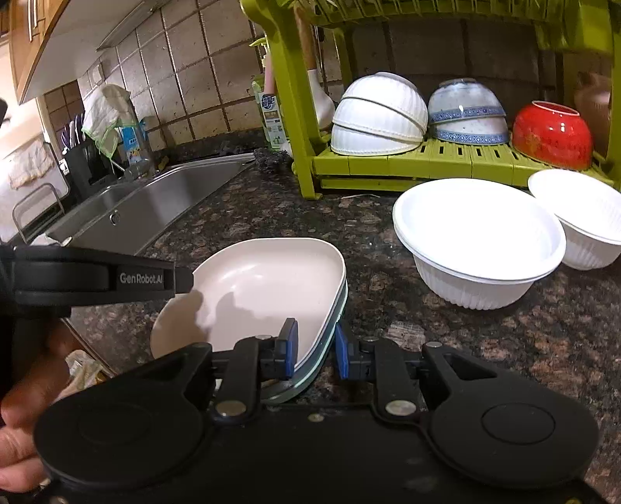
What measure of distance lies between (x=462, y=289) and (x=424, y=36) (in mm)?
508

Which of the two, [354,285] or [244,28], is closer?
[354,285]

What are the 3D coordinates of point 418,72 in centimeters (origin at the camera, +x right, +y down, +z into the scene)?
(19.4, -35.0, 45.3)

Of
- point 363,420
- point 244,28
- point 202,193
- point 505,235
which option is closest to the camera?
point 363,420

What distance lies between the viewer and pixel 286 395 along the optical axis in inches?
5.20

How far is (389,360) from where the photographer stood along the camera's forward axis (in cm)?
7.9

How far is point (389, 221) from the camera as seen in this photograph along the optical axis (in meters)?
0.303

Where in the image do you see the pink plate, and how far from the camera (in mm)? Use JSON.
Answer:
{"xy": [252, 287], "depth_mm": 211}

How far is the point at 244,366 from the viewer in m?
0.074

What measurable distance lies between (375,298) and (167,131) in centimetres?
90.6

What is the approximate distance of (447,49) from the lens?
1.311 feet

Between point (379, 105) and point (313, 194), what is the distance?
141mm

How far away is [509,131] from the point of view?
1.077 ft

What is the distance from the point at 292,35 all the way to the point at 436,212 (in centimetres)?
26.8

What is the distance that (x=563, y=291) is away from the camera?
0.567 ft

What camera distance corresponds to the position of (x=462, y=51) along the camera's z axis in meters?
0.390

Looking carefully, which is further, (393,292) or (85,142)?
(85,142)

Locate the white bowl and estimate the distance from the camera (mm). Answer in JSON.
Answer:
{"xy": [477, 240], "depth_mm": 212}

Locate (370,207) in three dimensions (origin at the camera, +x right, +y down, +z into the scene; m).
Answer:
(0.062, -0.055, 0.334)
